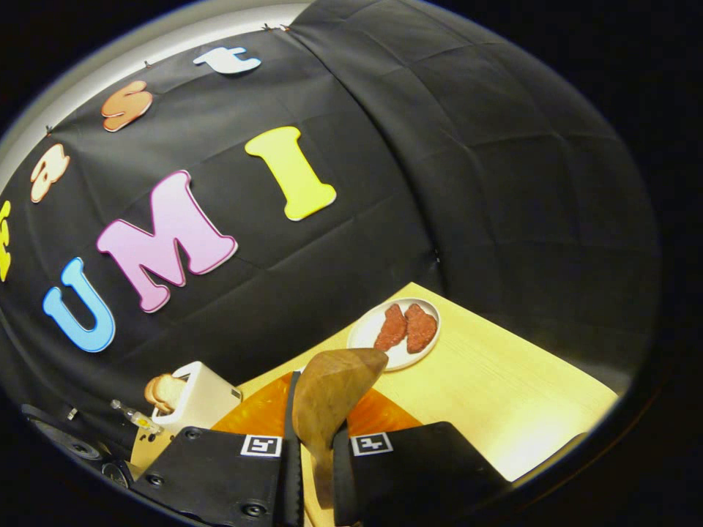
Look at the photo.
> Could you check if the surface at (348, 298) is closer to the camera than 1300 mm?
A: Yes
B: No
A
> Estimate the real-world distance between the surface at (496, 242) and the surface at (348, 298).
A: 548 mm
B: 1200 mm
A
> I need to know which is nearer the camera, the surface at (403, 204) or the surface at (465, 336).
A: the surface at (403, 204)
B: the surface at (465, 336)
B
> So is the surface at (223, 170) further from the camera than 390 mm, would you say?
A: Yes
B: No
A
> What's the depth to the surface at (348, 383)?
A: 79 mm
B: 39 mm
A
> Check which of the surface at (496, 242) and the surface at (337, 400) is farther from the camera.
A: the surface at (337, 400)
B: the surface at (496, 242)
B
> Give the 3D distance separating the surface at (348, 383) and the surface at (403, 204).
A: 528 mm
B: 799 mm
B
